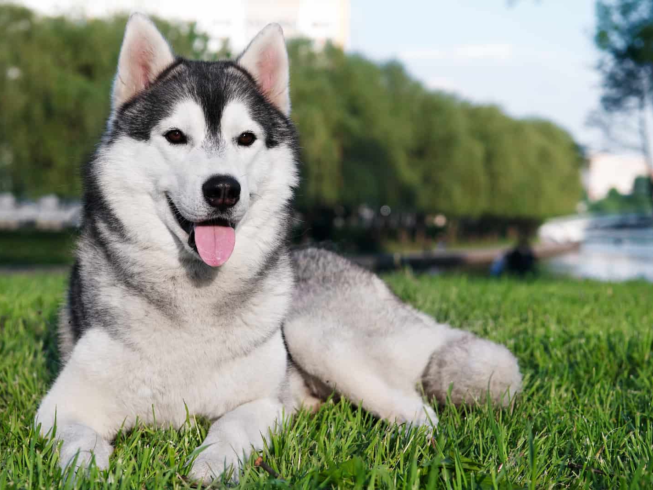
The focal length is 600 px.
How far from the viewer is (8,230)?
31.9 m

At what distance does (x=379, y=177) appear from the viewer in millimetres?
30359

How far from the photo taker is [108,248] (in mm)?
3038

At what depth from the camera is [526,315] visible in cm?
578

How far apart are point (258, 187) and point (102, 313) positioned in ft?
3.28

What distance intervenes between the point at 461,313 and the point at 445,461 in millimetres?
3673

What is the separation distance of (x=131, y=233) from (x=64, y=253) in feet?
80.7

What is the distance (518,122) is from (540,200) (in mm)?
6212

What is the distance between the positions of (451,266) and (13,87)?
22385 millimetres

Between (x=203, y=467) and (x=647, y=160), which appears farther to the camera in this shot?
(x=647, y=160)

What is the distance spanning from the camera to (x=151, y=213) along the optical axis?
9.81ft

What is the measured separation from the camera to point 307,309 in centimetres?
365

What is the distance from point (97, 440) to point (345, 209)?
31.8 m

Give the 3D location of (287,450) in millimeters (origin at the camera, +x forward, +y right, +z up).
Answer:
(2643, -173, -904)

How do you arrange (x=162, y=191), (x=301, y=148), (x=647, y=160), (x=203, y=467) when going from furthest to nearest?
(x=647, y=160)
(x=301, y=148)
(x=162, y=191)
(x=203, y=467)

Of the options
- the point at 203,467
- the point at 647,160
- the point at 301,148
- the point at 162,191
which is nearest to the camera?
the point at 203,467

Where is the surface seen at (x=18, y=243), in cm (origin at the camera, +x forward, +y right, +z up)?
(2864, -1485, 8)

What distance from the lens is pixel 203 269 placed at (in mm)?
3031

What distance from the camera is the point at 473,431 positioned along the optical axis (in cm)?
287

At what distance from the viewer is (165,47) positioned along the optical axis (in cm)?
321

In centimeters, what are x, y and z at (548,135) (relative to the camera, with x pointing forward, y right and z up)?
(5638, 2067, 1018)

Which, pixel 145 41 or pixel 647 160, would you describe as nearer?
pixel 145 41

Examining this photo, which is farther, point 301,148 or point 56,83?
point 56,83
